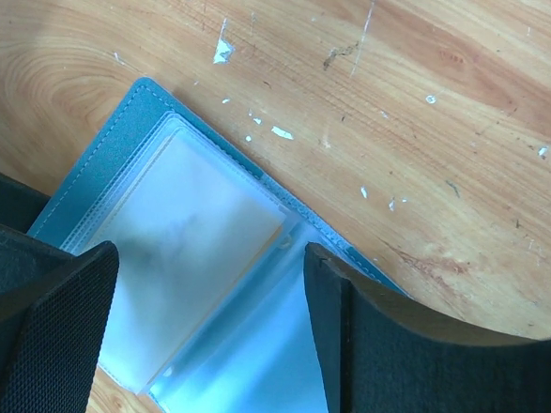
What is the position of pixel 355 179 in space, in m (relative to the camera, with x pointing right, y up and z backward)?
(0.029, 0.010, -0.156)

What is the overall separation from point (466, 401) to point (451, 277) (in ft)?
0.33

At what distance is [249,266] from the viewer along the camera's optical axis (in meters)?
0.15

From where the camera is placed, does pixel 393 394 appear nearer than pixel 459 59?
Yes

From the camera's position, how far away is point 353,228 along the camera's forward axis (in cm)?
15.6

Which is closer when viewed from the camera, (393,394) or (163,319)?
(393,394)

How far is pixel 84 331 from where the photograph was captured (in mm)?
109

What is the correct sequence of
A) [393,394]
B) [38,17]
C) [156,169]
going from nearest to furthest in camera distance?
1. [393,394]
2. [156,169]
3. [38,17]

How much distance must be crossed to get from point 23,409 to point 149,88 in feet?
0.36

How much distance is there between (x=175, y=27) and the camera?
0.16 metres

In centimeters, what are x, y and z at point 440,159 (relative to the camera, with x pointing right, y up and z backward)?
(5.8, 1.7, -15.2)

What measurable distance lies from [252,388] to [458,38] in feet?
0.48

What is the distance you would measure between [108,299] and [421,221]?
114 mm

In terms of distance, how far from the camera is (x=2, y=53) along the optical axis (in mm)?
176

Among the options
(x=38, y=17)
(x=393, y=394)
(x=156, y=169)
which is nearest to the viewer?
(x=393, y=394)

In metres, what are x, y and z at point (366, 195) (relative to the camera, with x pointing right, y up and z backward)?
(0.033, 0.004, -0.155)

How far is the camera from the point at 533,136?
14.8cm

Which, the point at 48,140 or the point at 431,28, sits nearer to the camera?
the point at 431,28

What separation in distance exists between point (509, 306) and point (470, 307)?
12 mm

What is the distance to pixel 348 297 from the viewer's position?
0.328 feet

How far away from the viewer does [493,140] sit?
149 millimetres

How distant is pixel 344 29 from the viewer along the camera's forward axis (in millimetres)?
155

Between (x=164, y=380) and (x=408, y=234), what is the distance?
0.357 feet
